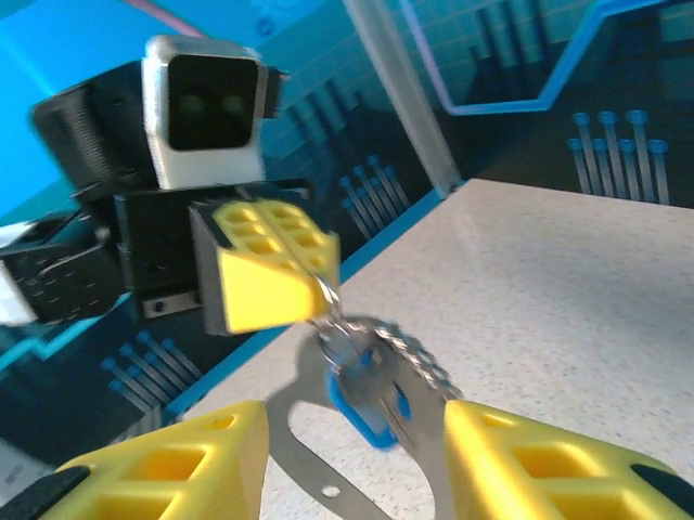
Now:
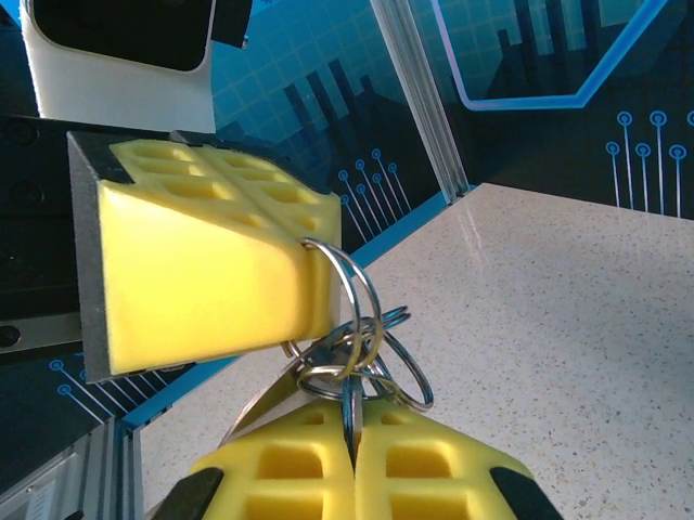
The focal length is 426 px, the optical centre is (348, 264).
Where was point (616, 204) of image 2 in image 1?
[582, 191]
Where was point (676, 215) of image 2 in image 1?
[630, 198]
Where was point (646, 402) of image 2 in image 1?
[596, 357]
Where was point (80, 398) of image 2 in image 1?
[128, 393]
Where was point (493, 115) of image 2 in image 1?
[474, 118]
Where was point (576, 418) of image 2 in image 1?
[541, 375]
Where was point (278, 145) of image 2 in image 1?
[284, 159]
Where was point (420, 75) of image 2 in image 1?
[407, 86]
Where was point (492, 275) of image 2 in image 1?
[478, 262]
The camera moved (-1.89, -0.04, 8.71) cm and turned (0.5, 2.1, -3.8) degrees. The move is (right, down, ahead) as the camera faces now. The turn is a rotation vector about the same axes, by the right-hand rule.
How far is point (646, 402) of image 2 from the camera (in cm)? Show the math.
In image 1: (596, 357)
Lens distortion: small
Corrected for the turn = (596, 357) rotated by (-0.5, -2.1, 3.8) degrees = (569, 374)
Parallax in x = 569 - 646 = -77 px
Pixels from centre = 569 - 348 = 221 px
Depth = (focal length · move right - pixels from centre · move ahead) / parallax = (426 · (-1.89) - 221 · 8.71) / (-77) = (-805.14 - 1924.91) / (-77) = -2730.05 / (-77) = 35.5 cm
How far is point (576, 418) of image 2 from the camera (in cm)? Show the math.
In image 1: (541, 375)
Lens distortion: small
Corrected for the turn = (541, 375) rotated by (-0.5, -2.1, 3.8) degrees = (515, 389)
Parallax in x = 515 - 576 = -61 px
Pixels from centre = 515 - 348 = 167 px
Depth = (focal length · move right - pixels from centre · move ahead) / parallax = (426 · (-1.89) - 167 · 8.71) / (-61) = (-805.14 - 1454.57) / (-61) = -2259.71 / (-61) = 37.0 cm
